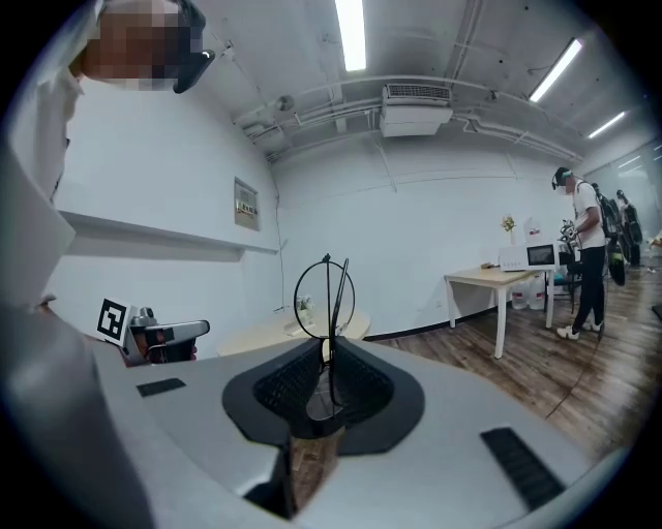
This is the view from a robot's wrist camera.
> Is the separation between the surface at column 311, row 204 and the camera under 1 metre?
no
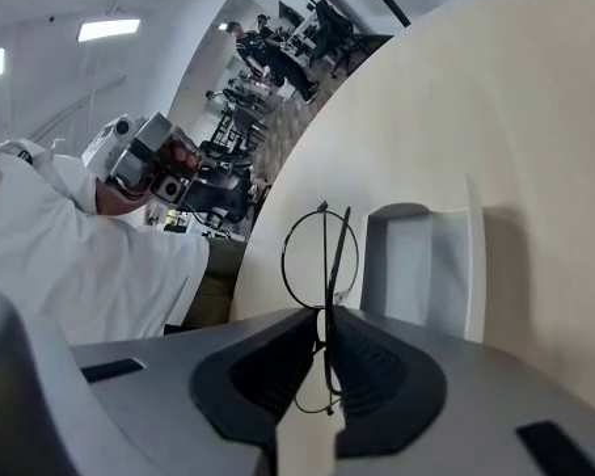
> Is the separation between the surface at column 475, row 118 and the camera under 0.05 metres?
no
